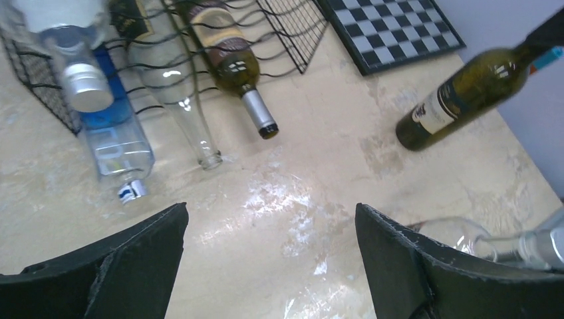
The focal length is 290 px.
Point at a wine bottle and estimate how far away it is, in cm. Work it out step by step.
Location: (490, 79)
Opposite edges: (471, 60), (498, 104)
Size in pixels = √((498 − 471)² + (104 − 60)²) = 52 px
Physical size ≈ 7.2 cm
Depth = focal length × physical size ÷ size in pixels = 290 × 7.2 ÷ 52 = 40.2 cm
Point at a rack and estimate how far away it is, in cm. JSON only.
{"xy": [282, 24], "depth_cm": 56.0}
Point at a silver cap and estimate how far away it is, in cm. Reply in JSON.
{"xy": [88, 94], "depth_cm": 24.3}
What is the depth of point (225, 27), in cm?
41.3
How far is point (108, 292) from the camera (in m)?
0.080
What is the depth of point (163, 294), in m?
0.117
